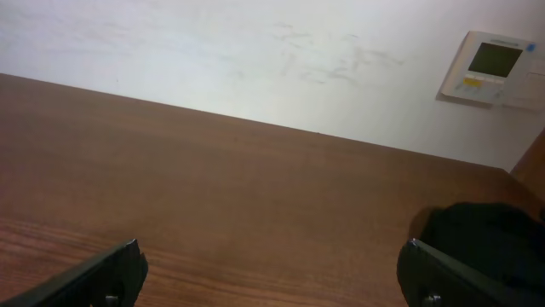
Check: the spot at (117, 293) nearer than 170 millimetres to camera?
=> Yes
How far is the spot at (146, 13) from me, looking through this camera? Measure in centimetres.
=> Around 53.3 centimetres
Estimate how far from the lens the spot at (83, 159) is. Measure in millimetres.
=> Around 392 millimetres
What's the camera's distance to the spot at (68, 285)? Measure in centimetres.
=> Around 6.2 centimetres
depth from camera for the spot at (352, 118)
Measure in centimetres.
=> Around 61.3 centimetres
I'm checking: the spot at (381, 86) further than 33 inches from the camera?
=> No
